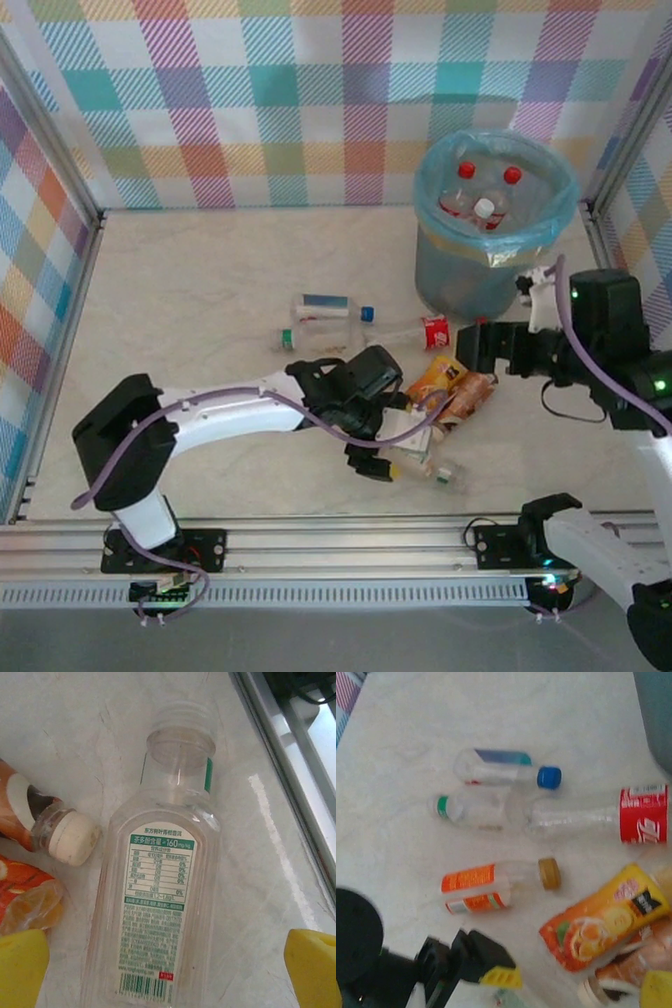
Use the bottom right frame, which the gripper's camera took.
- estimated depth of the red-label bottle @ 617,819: 13.8 inches
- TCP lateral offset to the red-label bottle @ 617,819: right 5.7 inches
